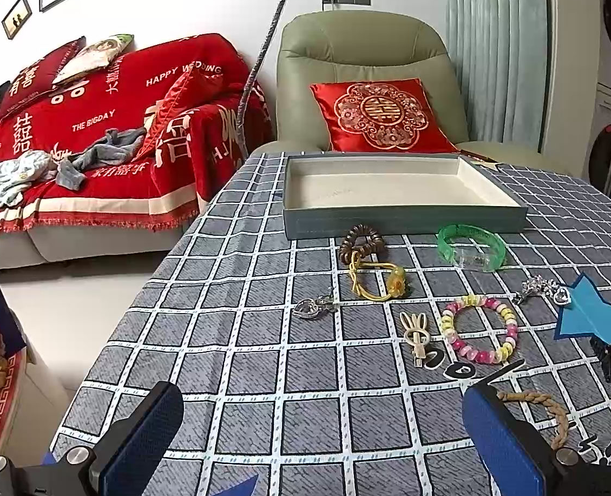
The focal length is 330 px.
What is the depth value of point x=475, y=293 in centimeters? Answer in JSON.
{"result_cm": 26.1}
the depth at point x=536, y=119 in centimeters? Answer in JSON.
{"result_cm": 97.5}
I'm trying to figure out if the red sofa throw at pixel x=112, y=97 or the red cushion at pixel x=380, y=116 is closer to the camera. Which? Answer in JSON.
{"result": "red cushion"}
